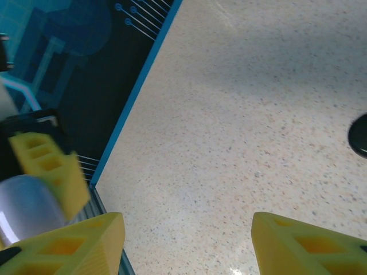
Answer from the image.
Query: Distance of the case at (25, 209) from the gripper fingertips? Reply in plain English.
Result: Measured at the fingertips, my distance to the case at (25, 209) is 66 millimetres.
